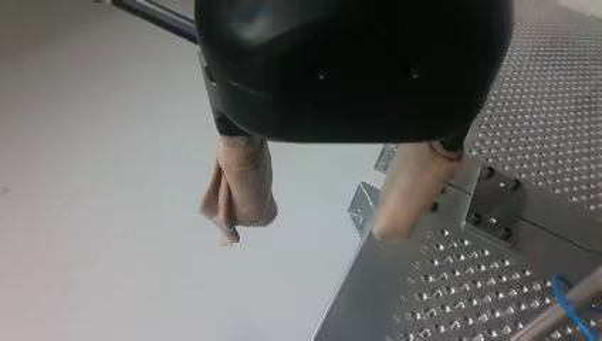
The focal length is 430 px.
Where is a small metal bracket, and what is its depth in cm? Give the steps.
Pixel: (499, 196)
Edges: (471, 198), (519, 213)
Size in the image = √((519 - 471)² + (213 - 198)²) = 50 px
True size ≈ 5.3 cm
Distance = focal length · true size / size in the image = 430 · 5.3 / 50 = 45.6 cm
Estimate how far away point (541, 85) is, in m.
0.652
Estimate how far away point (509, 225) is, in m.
0.431
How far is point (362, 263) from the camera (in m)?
0.371
